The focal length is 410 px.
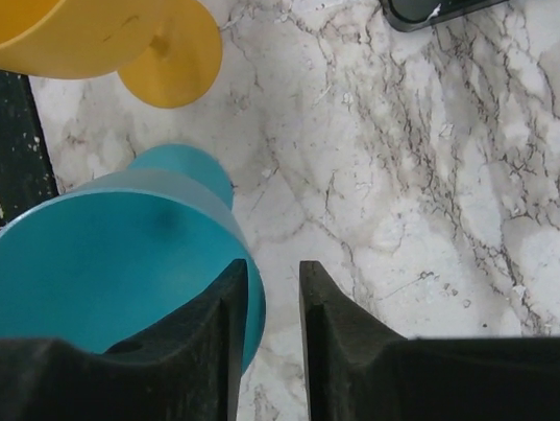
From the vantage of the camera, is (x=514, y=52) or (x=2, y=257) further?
(x=514, y=52)

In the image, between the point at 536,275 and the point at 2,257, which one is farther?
the point at 536,275

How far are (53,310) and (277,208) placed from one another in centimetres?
16.6

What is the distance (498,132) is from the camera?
0.266 m

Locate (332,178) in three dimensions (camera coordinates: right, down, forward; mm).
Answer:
(36, -22, 281)

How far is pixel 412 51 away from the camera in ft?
0.867

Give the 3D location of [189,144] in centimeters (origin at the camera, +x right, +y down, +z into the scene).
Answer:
(-6.2, -4.5, 28.6)

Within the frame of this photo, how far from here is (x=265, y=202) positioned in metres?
0.287

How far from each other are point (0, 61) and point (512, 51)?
27.5 centimetres

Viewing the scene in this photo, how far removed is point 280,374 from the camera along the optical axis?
304 mm

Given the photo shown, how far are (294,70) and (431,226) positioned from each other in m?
0.140

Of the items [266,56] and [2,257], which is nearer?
[2,257]

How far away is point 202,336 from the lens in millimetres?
81

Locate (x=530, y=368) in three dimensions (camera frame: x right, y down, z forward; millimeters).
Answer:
(21, 13, 33)

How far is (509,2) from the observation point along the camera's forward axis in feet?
0.835

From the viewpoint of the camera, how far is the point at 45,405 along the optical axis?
3.3 cm

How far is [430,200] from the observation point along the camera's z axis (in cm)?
27.7

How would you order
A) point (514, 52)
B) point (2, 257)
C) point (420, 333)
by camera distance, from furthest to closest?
point (420, 333) > point (514, 52) > point (2, 257)

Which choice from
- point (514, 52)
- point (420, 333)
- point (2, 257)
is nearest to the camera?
point (2, 257)

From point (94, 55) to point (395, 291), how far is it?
23.3cm

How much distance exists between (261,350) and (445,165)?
7.32 inches

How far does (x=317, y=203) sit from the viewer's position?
0.284m

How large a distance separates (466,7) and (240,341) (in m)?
0.235
